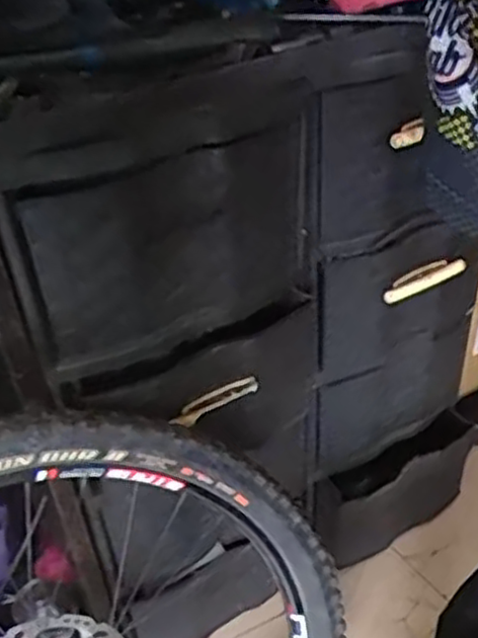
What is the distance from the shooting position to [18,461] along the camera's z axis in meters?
0.698

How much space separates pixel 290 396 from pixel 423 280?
9.79 inches

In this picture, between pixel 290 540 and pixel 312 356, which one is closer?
pixel 290 540

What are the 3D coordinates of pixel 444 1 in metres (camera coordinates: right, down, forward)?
(0.085, -0.129, 0.314)

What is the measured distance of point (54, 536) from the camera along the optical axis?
45.86 inches

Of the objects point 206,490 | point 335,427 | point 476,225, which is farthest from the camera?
point 335,427

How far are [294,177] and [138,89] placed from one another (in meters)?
0.208

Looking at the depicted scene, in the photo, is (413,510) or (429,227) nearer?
(429,227)

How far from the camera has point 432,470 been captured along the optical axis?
1.268m

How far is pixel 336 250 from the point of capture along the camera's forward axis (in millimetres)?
924

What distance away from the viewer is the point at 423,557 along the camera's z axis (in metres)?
1.278

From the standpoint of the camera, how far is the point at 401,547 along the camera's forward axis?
1273mm

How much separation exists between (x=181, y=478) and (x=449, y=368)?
57.8 centimetres

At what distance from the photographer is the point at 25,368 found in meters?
0.754

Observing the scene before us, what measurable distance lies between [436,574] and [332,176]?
78.2cm

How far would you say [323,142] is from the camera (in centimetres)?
83.0

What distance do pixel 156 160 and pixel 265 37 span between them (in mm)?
161

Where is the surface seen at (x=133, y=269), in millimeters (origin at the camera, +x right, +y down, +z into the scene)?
(-102, -46, 748)

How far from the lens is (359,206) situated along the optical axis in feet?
2.978

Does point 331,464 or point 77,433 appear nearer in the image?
point 77,433

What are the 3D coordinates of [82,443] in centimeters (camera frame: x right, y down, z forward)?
(-14.9, 12.0, 71.8)

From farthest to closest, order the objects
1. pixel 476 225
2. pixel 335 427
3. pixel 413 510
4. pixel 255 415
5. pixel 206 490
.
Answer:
pixel 413 510, pixel 335 427, pixel 255 415, pixel 206 490, pixel 476 225

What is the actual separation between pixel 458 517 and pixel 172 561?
1.906ft
